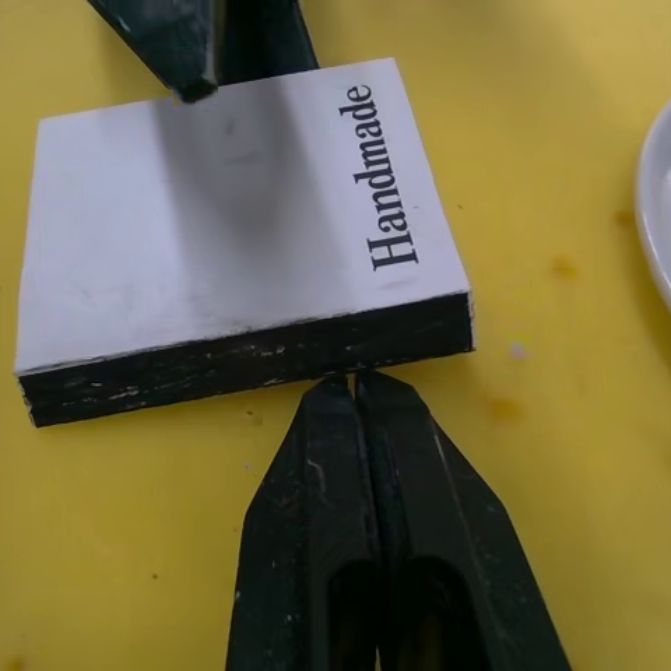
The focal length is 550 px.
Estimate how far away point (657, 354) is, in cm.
11.1
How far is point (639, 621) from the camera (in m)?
0.09
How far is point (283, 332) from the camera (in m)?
0.10
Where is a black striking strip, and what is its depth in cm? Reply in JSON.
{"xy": [253, 361], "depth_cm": 10.0}
